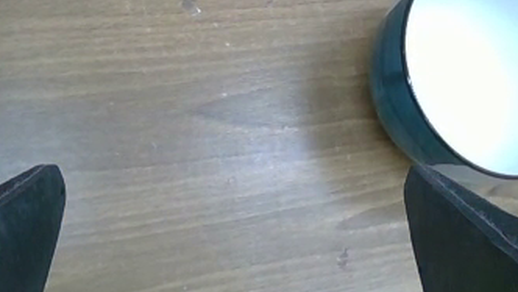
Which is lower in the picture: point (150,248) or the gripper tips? Point (150,248).
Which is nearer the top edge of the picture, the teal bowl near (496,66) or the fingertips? The teal bowl near (496,66).
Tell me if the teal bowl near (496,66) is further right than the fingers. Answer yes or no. Yes.
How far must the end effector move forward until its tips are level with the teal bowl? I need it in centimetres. 15.0 cm.
